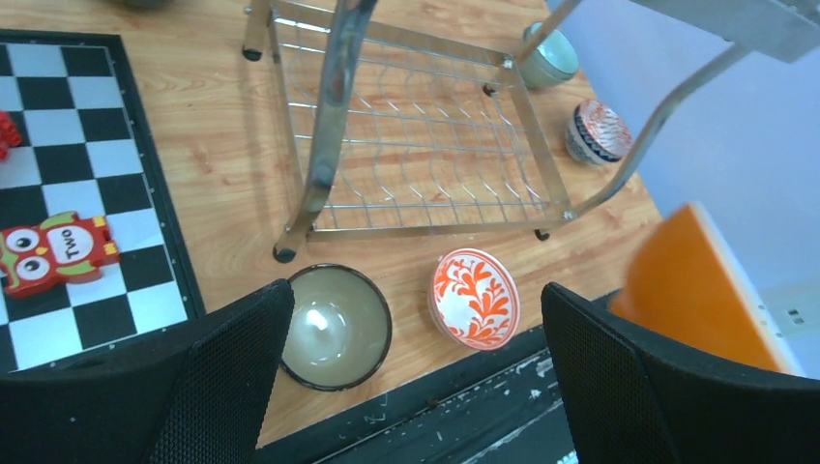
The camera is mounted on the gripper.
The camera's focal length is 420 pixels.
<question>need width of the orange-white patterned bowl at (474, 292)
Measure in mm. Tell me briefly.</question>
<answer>Looks like 107 millimetres.</answer>
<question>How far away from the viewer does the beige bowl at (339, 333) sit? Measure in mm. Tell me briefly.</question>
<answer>Roughly 415 millimetres.</answer>
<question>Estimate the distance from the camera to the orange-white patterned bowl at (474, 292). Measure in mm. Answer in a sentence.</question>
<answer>It's 503 millimetres away.</answer>
